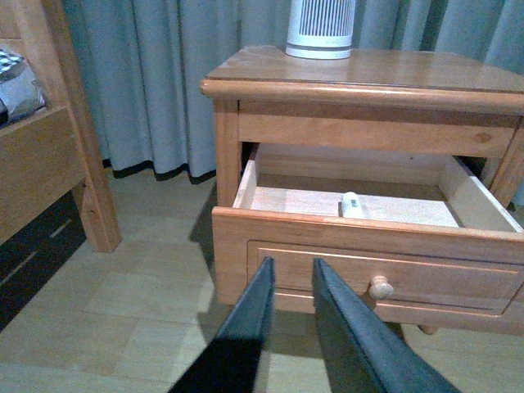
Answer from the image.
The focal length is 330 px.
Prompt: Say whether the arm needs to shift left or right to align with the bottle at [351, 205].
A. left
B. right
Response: B. right

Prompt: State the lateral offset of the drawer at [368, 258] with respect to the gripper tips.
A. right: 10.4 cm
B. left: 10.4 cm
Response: A. right: 10.4 cm

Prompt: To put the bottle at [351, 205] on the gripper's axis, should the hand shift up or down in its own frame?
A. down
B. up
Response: A. down

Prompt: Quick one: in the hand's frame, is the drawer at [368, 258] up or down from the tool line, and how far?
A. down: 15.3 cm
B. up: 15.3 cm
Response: A. down: 15.3 cm

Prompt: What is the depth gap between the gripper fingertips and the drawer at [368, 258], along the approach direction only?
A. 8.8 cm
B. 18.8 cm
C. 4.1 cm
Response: B. 18.8 cm

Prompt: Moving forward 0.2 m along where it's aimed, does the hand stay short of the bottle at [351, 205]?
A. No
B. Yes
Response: B. Yes

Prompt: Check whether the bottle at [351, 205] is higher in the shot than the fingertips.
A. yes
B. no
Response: A. yes

